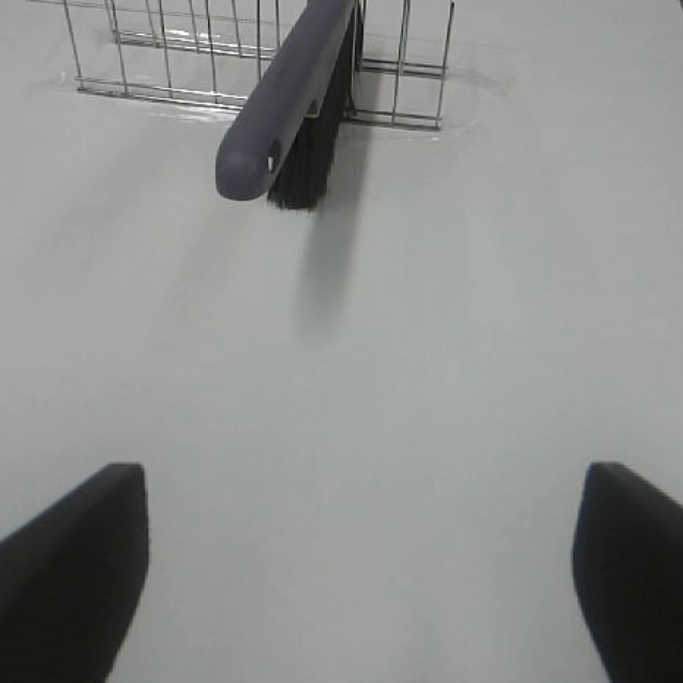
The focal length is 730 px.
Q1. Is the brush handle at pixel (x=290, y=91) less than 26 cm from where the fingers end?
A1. no

